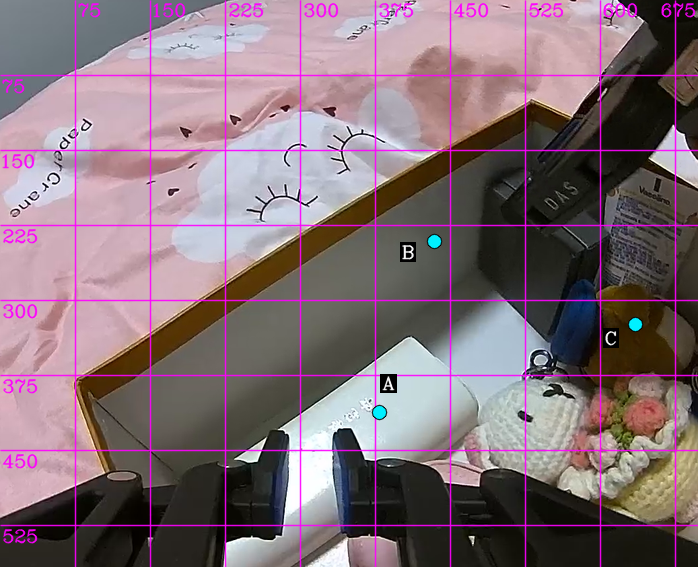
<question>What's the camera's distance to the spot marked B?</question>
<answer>The image puts the spot marked B at a depth of 29.2 centimetres.</answer>
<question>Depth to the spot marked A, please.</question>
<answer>The z-distance from the camera to the spot marked A is 26.0 centimetres.</answer>
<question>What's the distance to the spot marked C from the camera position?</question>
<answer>The spot marked C has a depth from the camera of 21.4 centimetres.</answer>
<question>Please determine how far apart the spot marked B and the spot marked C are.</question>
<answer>distance from the spot marked B to the spot marked C is roughly 12.5 centimetres</answer>
